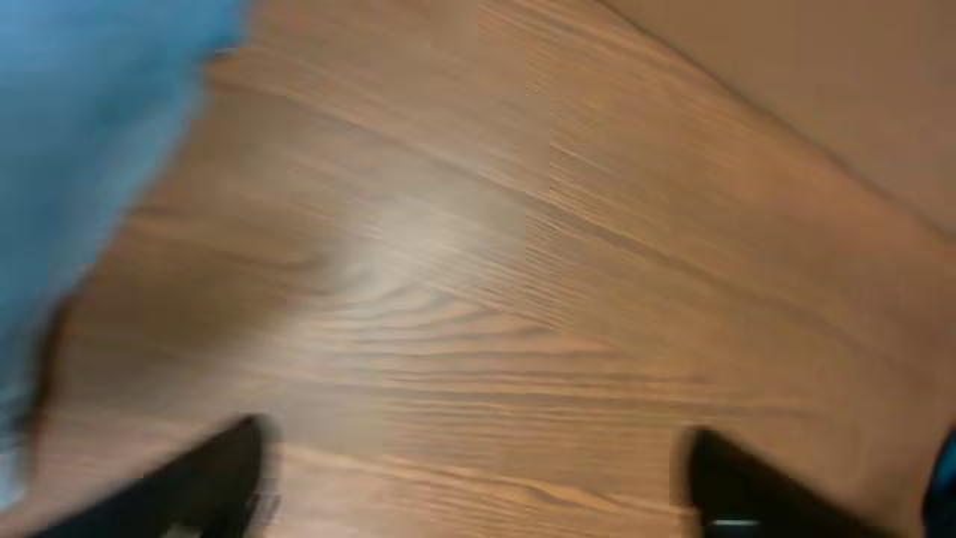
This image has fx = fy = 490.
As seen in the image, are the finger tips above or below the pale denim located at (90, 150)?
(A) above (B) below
B
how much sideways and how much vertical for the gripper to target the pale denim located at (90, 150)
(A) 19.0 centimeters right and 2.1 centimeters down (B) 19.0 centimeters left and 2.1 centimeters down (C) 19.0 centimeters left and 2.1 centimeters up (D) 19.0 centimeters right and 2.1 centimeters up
C
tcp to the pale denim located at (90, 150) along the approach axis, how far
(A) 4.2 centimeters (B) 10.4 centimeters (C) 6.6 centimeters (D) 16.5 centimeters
D
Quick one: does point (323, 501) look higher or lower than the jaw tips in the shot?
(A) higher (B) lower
B
